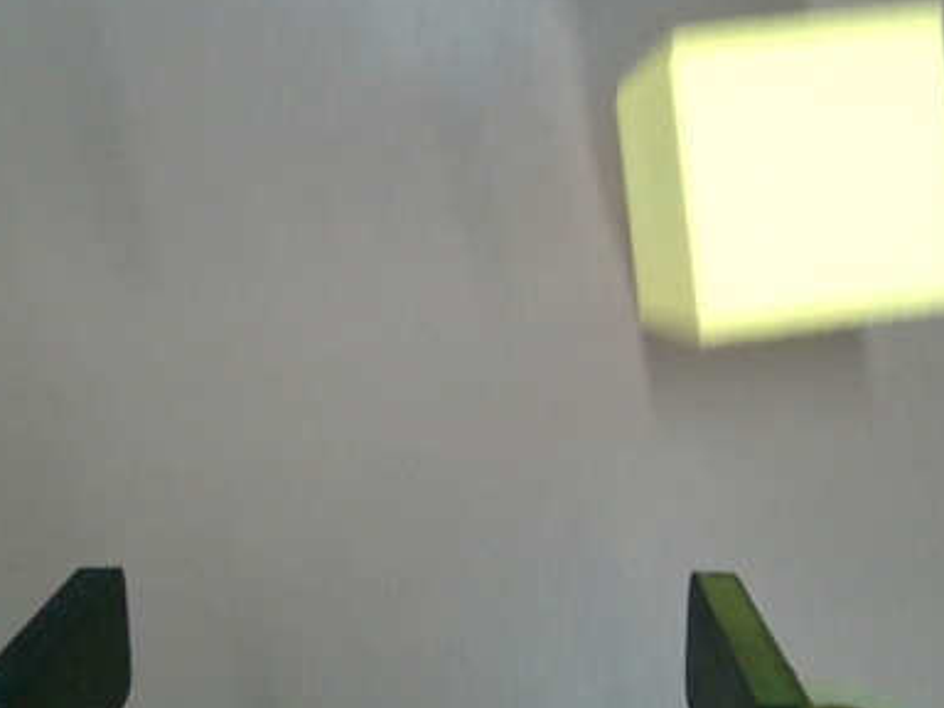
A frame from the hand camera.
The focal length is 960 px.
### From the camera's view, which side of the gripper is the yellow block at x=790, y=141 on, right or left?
right

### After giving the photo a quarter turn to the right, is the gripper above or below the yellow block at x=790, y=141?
above

